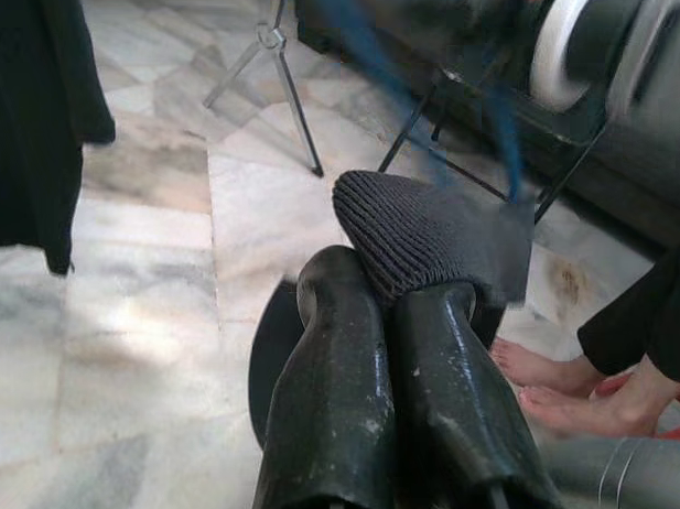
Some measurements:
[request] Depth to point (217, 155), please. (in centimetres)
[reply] around 120.8 centimetres
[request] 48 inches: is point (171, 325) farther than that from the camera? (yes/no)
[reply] no
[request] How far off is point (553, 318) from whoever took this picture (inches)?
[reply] around 43.3 inches
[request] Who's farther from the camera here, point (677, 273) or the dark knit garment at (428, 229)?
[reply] point (677, 273)
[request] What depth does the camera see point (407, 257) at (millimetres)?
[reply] around 81 millimetres
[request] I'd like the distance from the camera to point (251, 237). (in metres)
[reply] around 1.058 metres
